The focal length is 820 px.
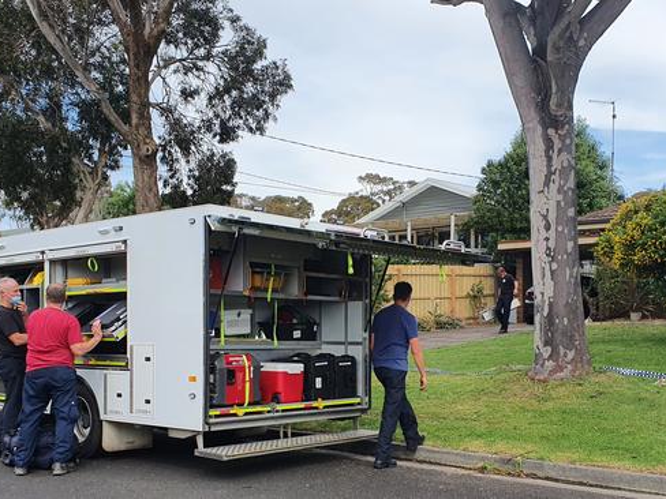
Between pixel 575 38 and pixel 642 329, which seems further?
pixel 642 329

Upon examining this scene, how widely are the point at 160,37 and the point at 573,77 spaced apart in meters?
10.3

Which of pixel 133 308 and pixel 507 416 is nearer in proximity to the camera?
pixel 133 308

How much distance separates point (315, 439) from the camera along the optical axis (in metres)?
8.08

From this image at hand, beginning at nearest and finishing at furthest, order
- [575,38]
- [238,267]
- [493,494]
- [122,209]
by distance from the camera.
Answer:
[493,494], [238,267], [575,38], [122,209]

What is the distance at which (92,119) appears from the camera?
2192 centimetres

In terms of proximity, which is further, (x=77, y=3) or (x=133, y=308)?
(x=77, y=3)

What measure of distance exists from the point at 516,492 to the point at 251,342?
10.5 ft

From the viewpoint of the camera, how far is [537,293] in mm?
11064

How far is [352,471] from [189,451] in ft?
6.87

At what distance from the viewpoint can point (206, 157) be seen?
2249cm

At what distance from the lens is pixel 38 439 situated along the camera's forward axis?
801 centimetres

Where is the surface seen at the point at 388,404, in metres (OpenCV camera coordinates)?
(0.54, 1.51, 7.96)

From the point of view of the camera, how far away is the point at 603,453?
758 centimetres

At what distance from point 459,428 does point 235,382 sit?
2.72m

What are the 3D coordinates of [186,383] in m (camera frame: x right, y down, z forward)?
(-1.30, 1.19, 7.23)

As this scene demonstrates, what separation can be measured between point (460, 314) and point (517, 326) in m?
2.06

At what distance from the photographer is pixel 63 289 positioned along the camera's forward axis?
26.1 ft

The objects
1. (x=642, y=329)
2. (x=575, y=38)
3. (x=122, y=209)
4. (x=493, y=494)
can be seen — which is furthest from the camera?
(x=122, y=209)

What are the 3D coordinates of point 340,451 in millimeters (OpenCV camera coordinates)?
(82, 2206, 8875)

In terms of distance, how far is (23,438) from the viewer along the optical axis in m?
7.76

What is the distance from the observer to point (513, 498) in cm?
665

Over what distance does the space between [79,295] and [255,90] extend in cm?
1405
